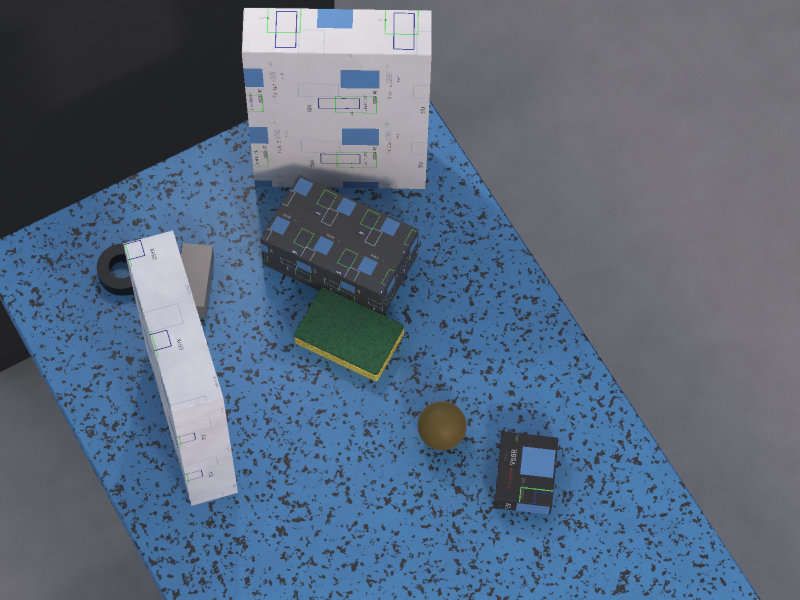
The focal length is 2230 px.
What is the direct line distance between the surface at (181, 583) and the box at (182, 367)? No need to be exact. 0.3m
Let me check the distance from the surface at (199, 453) to the sponge at (349, 334). No need to be exact. 0.3m
What is the depth value of the box at (182, 367)? No need to be exact. 2.3m
What depth would a depth sensor at the camera report for the sponge at (349, 334)? No need to be exact. 2.6m
Let me know the depth of the block at (199, 273). No need to be exact. 2.6m
Which would the camera see as farther away: the surface at (743, 3) or the surface at (207, 281)? The surface at (743, 3)
Depth-wise, which is further back, the surface at (181, 583) or the surface at (144, 70)? The surface at (144, 70)
